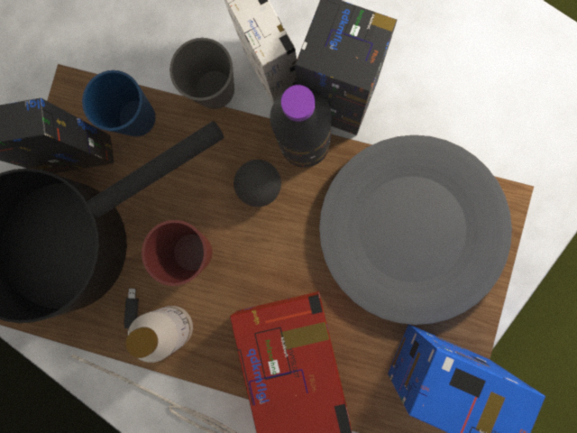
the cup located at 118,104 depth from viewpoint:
694 mm.
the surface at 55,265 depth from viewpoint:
700 mm.
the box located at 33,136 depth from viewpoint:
532 mm.
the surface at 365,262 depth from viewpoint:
674 mm.
